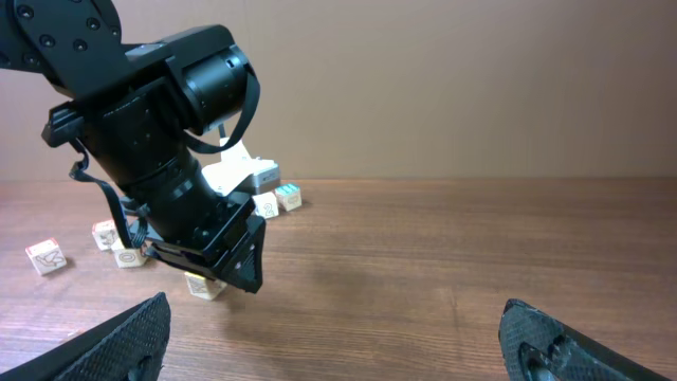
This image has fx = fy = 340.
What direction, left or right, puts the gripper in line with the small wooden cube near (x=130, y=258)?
left
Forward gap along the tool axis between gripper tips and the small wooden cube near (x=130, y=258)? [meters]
0.277 m
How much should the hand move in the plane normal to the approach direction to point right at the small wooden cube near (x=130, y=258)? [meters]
0.257 m left; 0.184 m down
